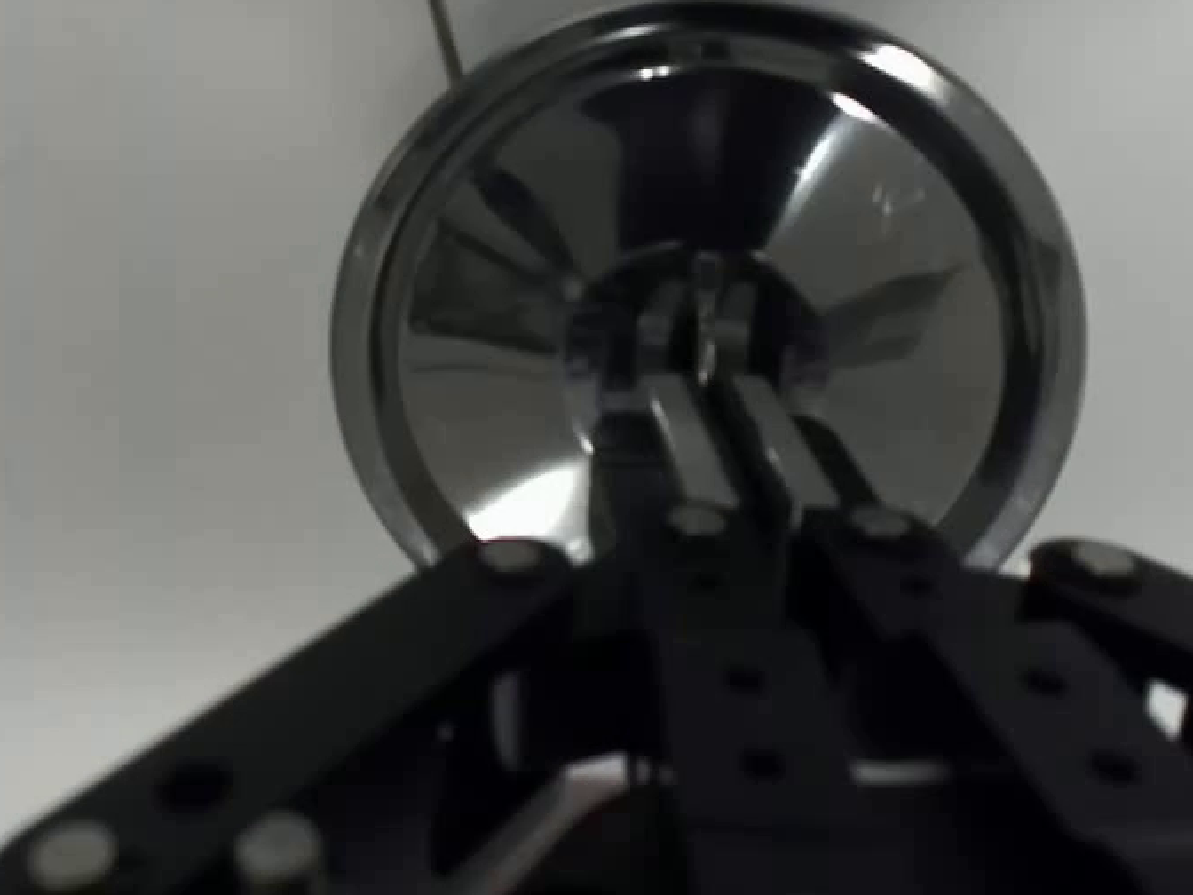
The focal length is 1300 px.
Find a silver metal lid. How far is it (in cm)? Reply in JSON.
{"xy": [716, 171], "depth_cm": 17.2}
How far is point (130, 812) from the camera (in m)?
0.089
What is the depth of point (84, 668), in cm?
28.7
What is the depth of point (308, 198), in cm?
25.1
